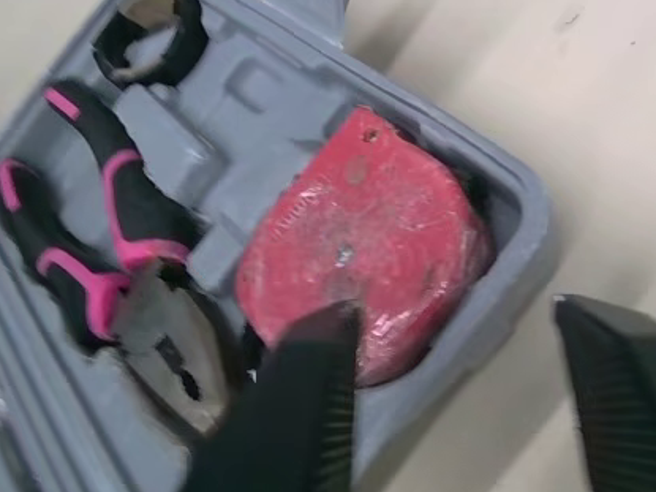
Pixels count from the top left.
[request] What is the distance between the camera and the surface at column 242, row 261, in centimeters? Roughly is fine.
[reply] 16 cm
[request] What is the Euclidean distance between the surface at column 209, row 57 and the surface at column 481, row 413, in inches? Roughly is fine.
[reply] 6 in
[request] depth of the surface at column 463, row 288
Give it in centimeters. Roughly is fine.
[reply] 12 cm
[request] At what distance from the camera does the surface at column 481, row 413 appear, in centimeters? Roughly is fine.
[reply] 13 cm
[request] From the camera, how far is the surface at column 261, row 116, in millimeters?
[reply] 182 mm
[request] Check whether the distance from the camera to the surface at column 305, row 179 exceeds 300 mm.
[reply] no
